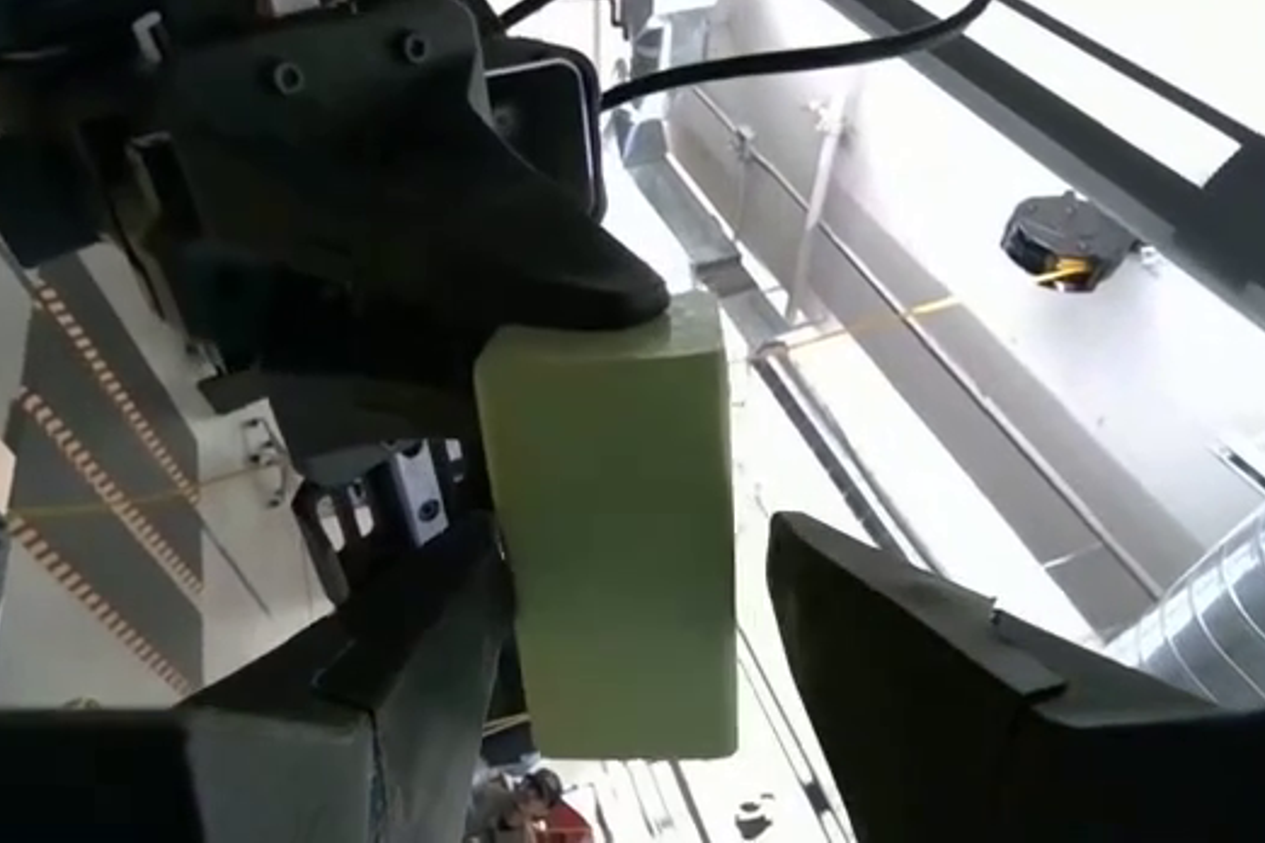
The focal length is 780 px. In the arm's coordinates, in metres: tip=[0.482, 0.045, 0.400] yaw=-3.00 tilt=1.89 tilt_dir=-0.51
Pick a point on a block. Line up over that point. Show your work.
Block: at (609, 529)
Going straight down, the gripper lands at: (563, 577)
Error right in the image ≈ -0.001 m
Error up in the image ≈ -0.011 m (as if seen from straight overhead; perspective puts the point's pixel above the landing spot)
Image right, in the arm's axes = (cos(yaw), sin(yaw)) = (cos(-3.00), sin(-3.00)) = (-0.990, -0.141)
Image up, in the arm's axes = (-sin(yaw), cos(yaw)) = (0.141, -0.990)
Move = error right × image right + error up × image up = -0.001 × (-0.990, -0.141) + (-0.011) × (0.141, -0.990) = (-0.001, 0.011) m
Goal = tip + move = (0.482, 0.045) + (-0.001, 0.011) = (0.481, 0.056) m
Distance to move = √((-0.001)² + 0.011²) = 0.011 m
Lined up to begin with (within 0.02 m)? 0.011 < 0.02, so yes
